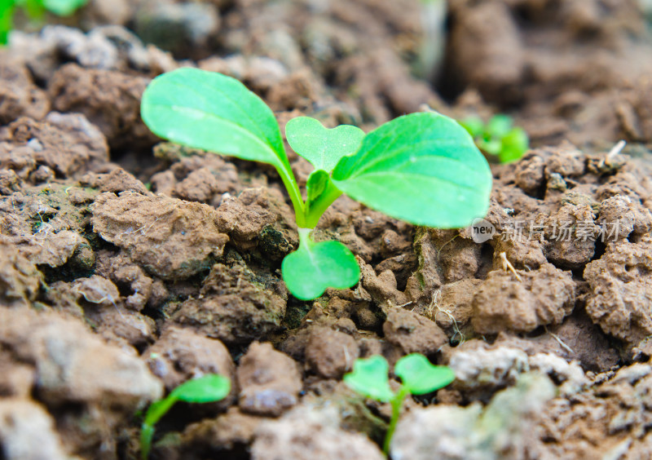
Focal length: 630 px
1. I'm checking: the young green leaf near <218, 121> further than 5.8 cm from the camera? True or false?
True
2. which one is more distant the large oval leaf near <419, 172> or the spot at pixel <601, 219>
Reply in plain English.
I'd go with the spot at pixel <601, 219>.
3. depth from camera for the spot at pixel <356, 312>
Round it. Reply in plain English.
14 cm, roughly.
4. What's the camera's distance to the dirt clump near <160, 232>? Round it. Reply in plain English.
Depth: 13 cm.
